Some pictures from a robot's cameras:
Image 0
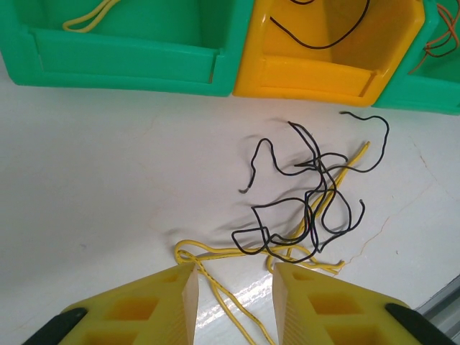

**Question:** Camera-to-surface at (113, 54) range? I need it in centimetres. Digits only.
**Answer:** 14.8

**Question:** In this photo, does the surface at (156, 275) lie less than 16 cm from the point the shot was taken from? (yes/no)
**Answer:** yes

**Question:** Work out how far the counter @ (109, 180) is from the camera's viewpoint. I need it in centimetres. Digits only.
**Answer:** 17.7

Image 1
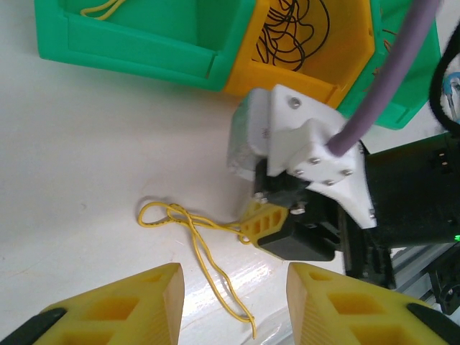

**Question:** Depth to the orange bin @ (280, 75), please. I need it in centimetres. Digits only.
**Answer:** 22.8

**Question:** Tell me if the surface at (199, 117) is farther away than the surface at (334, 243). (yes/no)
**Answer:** yes

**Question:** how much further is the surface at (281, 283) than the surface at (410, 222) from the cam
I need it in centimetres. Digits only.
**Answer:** 11.7

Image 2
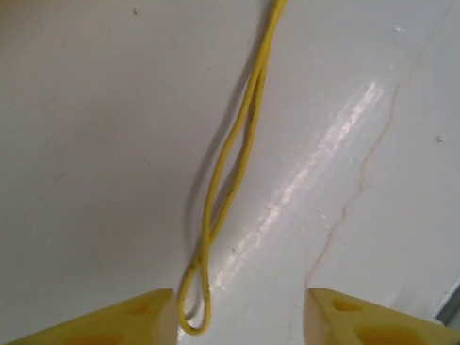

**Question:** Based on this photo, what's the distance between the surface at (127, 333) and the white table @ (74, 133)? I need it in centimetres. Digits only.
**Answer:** 7.8

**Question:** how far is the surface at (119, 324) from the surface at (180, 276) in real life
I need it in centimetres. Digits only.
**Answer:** 6.8

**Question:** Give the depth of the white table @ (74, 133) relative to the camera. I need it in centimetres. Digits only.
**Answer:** 12.6

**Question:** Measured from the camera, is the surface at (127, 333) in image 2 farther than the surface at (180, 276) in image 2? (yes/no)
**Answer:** no

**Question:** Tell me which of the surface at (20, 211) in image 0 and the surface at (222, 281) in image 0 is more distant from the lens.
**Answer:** surface at (222, 281) in image 0

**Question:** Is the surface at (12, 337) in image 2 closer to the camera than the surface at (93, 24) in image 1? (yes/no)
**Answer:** yes

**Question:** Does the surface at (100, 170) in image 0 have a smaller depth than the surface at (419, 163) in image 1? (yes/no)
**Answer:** no

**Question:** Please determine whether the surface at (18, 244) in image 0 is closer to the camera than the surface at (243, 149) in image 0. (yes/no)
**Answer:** yes

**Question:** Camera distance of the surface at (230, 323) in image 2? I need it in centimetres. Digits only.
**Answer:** 14.7

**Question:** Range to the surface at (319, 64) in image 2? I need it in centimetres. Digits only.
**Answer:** 14.2

